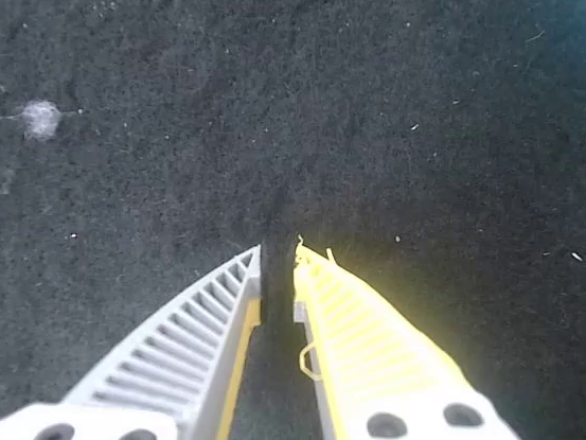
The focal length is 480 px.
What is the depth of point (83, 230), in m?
0.139
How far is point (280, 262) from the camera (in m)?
0.137
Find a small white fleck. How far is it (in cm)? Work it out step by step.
Location: (39, 117)
Edge pixels: (41, 101), (41, 139)
Span in pixels = 139 - 101 = 38 px
Actual span ≈ 1.1 cm
Distance = focal length × actual span / span in pixels = 480 × 1.1 / 38 = 13.9 cm
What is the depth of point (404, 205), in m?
0.138
